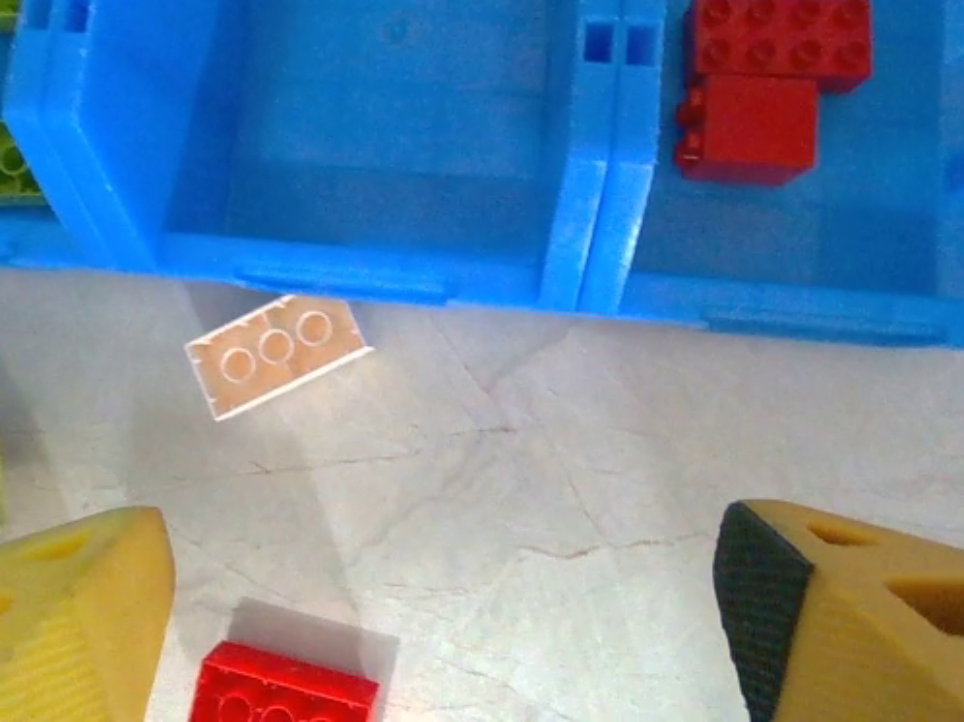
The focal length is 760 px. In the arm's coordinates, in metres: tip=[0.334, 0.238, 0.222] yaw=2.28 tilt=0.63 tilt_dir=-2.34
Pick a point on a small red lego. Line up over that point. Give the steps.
Small red lego: at (744, 33)
Going straight down, the gripper lands at: (479, 440)
Error right in the picture ~ 0.103 m
Error up in the picture ~ 0.149 m
Picture right, in the arm's axes = (cos(yaw), sin(yaw)) = (cos(2.28), sin(2.28)) = (-0.651, 0.759)
Picture up, in the arm's axes = (-sin(yaw), cos(yaw)) = (-0.759, -0.651)
Move = error right * picture right + error up * picture up = 0.103 * (-0.651, 0.759) + 0.149 * (-0.759, -0.651) = (-0.180, -0.019) m
New position = tip + move = (0.334, 0.238) + (-0.180, -0.019) = (0.154, 0.219) m
Length of the move = sqrt((-0.180)**2 + (-0.019)**2) = 0.181 m
Already lined up (within 0.02 m)? 0.181 >= 0.02, so no
